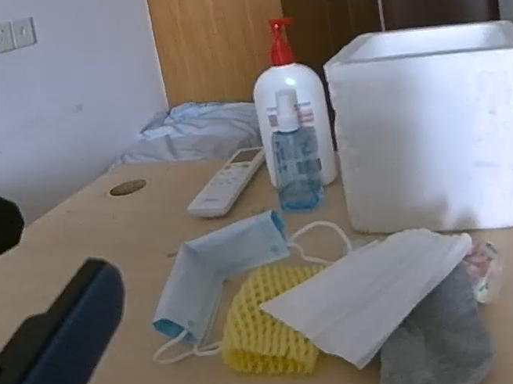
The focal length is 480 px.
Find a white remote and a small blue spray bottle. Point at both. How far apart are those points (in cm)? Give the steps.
White remote: pixel (214, 202), depth: about 52.7 cm
Small blue spray bottle: pixel (298, 163), depth: about 50.0 cm
Gap in the image plane: about 10.6 cm
Depth gap = 52.7 - 50.0 = 2.7 cm
Distance = sqrt(gap in the image plane^2 + depth gap^2) = sqrt(10.6^2 + 2.7^2) = 10.9 cm
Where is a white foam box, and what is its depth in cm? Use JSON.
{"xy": [437, 145], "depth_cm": 39.3}
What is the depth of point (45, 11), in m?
1.34
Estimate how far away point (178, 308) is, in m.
0.32
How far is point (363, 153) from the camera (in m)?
0.41
